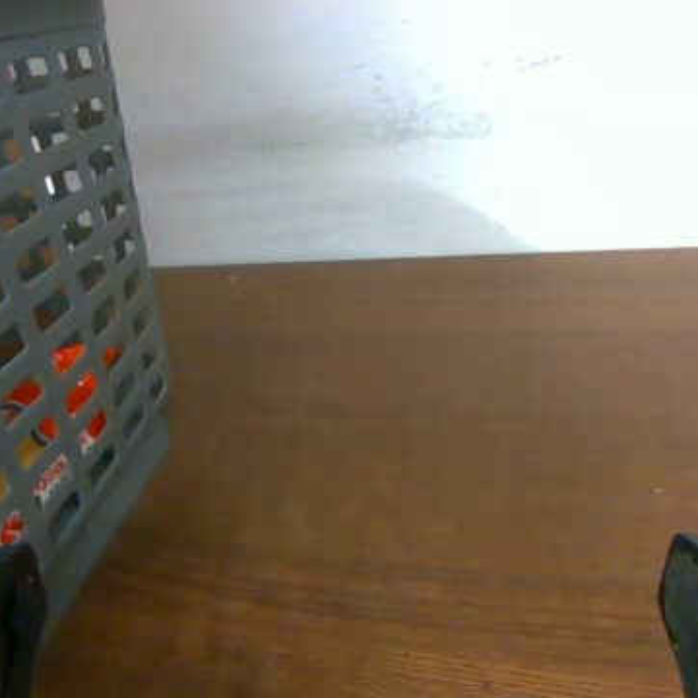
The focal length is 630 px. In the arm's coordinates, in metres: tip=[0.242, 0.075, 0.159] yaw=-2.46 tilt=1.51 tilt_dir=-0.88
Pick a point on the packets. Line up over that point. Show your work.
Packets: at (84, 394)
Spot straight below the gripper: below the picture
Error right in the picture ≈ -0.145 m
Error up in the picture ≈ 0.191 m
Picture right, in the arm's axes = (cos(yaw), sin(yaw)) = (cos(-2.46), sin(-2.46)) = (-0.777, -0.630)
Picture up, in the arm's axes = (-sin(yaw), cos(yaw)) = (0.630, -0.777)
Move = error right * picture right + error up * picture up = -0.145 * (-0.777, -0.630) + 0.191 * (0.630, -0.777) = (0.233, -0.057) m
New position = tip + move = (0.242, 0.075) + (0.233, -0.057) = (0.475, 0.018) m
Length of the move = sqrt(0.233^2 + (-0.057)^2) = 0.240 m
Lined up before the move (within 0.02 m)? 0.240 >= 0.02, so no
